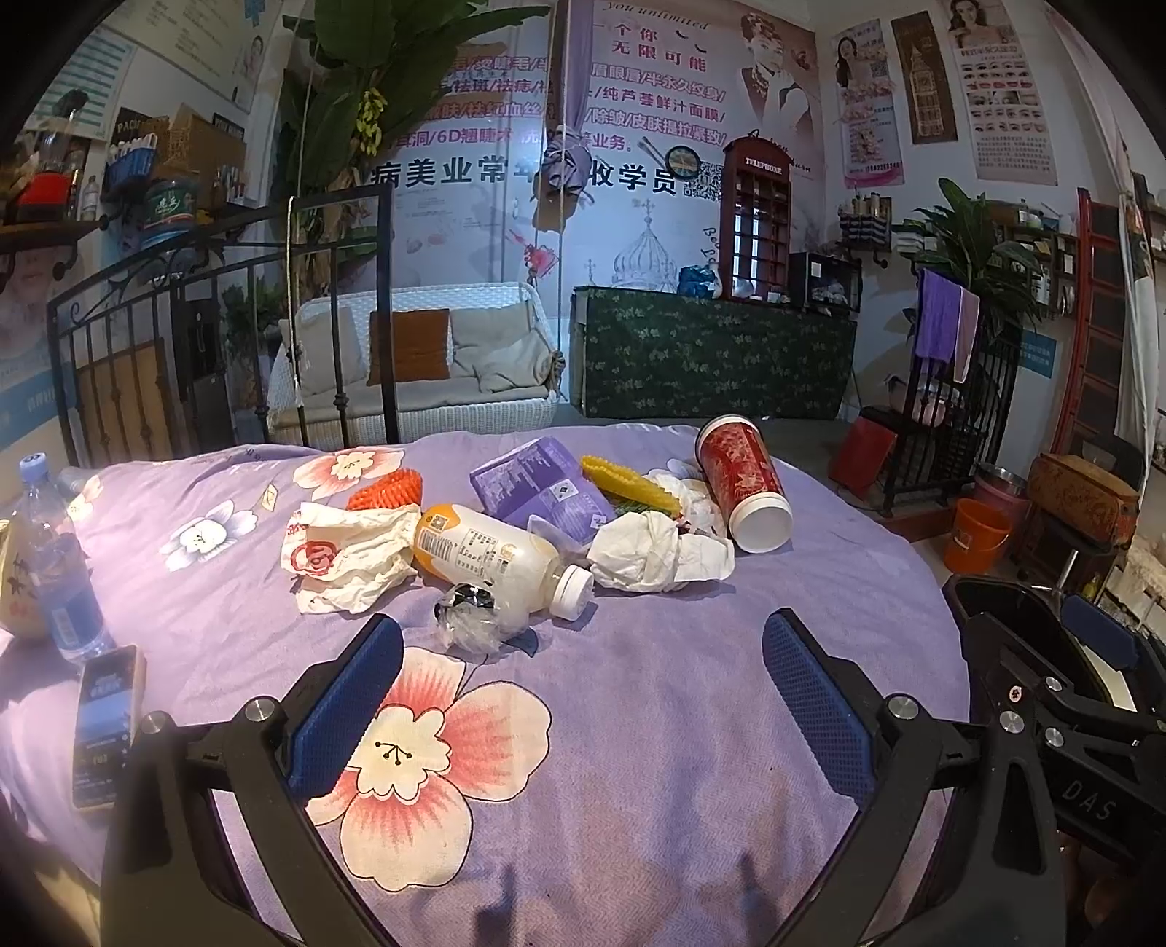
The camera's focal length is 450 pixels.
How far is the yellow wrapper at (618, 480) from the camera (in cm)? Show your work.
True size ~ 10.1 cm
Edge pixels: (581, 467), (680, 504)
Apparent size = sqrt((680 - 581)**2 + (504 - 467)**2) = 106 px
Depth = focal length * true size / apparent size = 450 * 10.1 / 106 = 42.9 cm
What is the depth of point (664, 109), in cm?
214.6
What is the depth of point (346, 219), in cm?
182.7
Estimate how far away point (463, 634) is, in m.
0.27
